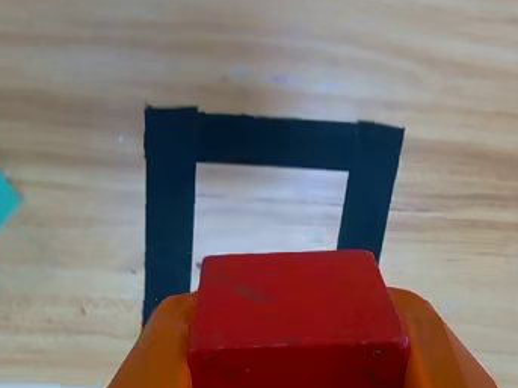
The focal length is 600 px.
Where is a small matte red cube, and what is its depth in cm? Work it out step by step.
Location: (299, 337)
Edges: (189, 364), (406, 355)
Size in pixels = √((406 − 189)² + (364 − 355)²) = 217 px
Physical size ≈ 3.9 cm
Distance = focal length × physical size / size in pixels = 600 × 3.9 / 217 = 10.8 cm
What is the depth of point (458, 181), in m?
0.249
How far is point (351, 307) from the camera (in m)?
0.115
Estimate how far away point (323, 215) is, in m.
0.251
